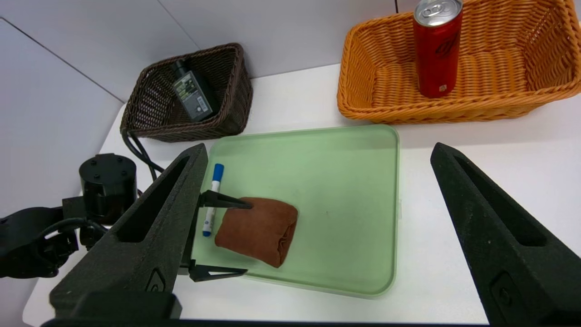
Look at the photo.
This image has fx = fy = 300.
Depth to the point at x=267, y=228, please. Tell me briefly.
The point at x=267, y=228 sits about 44.6 centimetres away.
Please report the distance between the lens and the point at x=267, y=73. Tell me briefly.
I'd estimate 67.4 centimetres.
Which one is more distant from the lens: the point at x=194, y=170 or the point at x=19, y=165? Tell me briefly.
It's the point at x=19, y=165.
